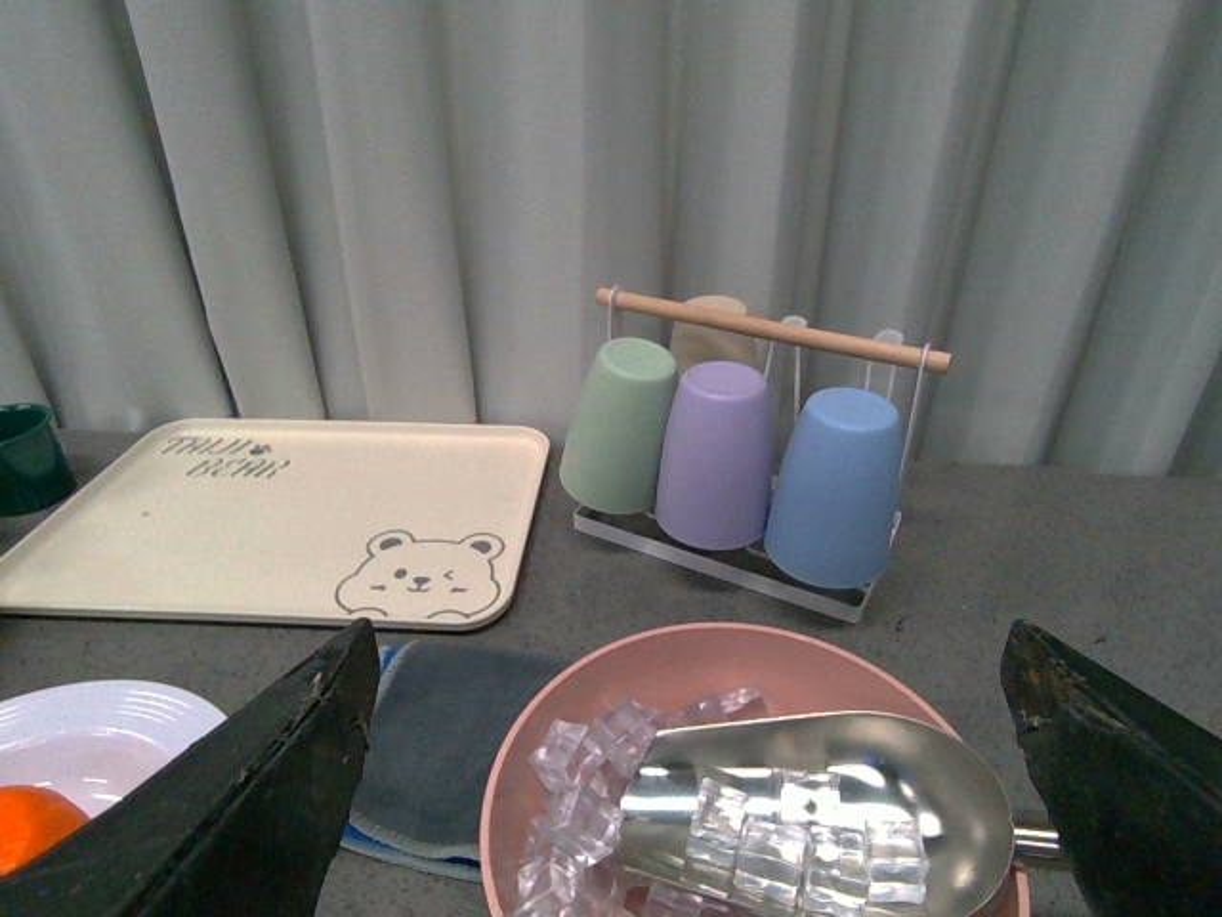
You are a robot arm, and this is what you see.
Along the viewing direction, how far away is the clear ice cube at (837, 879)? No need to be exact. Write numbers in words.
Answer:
Twenty-eight centimetres.
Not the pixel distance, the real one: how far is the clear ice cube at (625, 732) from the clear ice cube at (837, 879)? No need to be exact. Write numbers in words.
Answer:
Ten centimetres.
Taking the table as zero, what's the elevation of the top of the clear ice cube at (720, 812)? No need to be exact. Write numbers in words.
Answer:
Nine centimetres.
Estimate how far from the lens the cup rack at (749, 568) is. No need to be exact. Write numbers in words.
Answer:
Fifty-four centimetres.
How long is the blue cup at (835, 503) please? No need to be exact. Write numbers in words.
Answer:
Twelve centimetres.
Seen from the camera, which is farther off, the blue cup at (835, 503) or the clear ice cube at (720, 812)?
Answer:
The blue cup.
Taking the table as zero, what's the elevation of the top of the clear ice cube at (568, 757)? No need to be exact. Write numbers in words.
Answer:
Eight centimetres.
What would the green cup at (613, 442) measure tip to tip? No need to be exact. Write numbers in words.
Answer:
Twelve centimetres.
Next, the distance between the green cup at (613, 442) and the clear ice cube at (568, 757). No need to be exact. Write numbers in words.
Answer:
Twenty-three centimetres.
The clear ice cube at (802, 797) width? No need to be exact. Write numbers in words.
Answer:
Two centimetres.
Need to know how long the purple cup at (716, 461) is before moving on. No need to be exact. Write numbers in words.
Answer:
Twelve centimetres.
